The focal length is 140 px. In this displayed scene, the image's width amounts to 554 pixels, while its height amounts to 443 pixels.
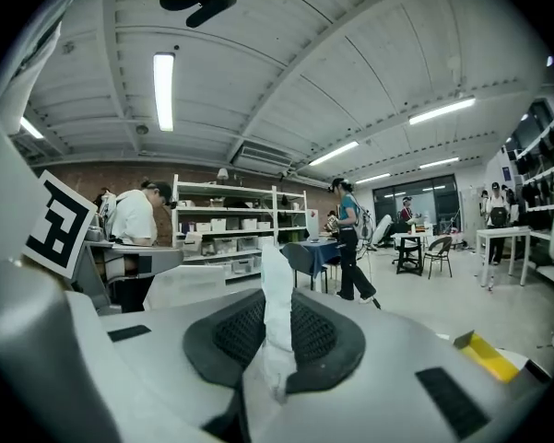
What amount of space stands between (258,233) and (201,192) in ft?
4.929

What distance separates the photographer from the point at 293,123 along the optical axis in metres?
2.202

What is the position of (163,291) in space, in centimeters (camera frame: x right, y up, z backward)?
(-49.8, -30.9, -47.6)

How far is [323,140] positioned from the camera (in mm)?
2703

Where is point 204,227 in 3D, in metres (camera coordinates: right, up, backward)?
(-1.244, -0.113, -2.224)

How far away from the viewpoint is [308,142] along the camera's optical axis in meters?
2.789

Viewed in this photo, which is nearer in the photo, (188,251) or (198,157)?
(188,251)

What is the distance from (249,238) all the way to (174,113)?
8.497 ft

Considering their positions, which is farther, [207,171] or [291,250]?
[207,171]

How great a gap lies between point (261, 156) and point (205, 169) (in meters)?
1.306

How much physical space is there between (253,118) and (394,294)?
3.314 metres

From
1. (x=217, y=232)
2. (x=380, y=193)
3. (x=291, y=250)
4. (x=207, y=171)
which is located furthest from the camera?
(x=380, y=193)

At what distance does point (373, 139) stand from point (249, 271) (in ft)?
12.834

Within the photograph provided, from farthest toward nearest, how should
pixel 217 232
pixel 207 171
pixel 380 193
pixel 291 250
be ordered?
pixel 380 193, pixel 207 171, pixel 217 232, pixel 291 250

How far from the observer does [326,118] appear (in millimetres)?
2020

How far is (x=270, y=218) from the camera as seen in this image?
350.4 centimetres

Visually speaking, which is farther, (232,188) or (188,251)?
(232,188)

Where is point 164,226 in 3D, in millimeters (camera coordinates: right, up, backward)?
(-2124, -93, -2220)

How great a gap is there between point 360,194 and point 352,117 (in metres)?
4.117

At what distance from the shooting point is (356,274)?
153.4 centimetres

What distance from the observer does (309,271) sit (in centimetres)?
168.0

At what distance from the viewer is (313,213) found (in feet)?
12.177

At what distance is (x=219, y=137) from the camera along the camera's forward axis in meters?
2.422
